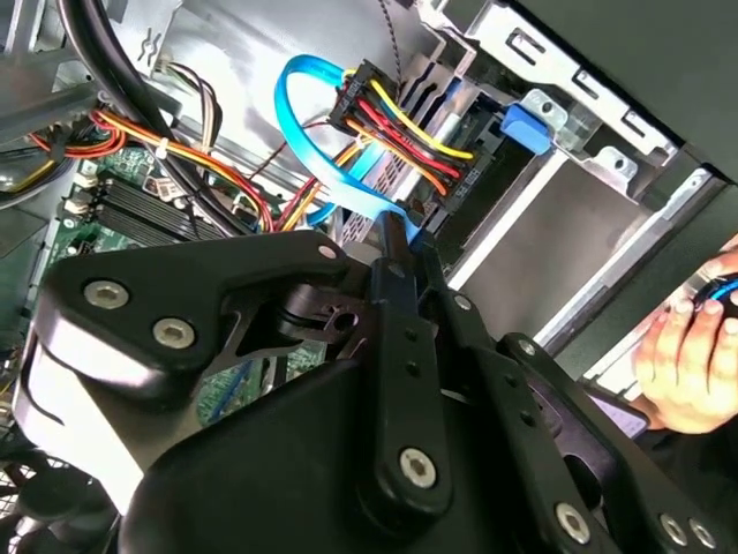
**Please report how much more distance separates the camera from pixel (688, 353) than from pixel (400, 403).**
about 11.8 inches

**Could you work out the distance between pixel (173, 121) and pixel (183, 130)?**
about 0.3 inches

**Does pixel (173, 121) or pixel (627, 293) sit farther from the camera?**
pixel (173, 121)

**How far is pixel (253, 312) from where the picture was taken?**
about 3.9 inches

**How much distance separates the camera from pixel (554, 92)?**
about 5.8 inches

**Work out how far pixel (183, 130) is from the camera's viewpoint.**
about 11.7 inches

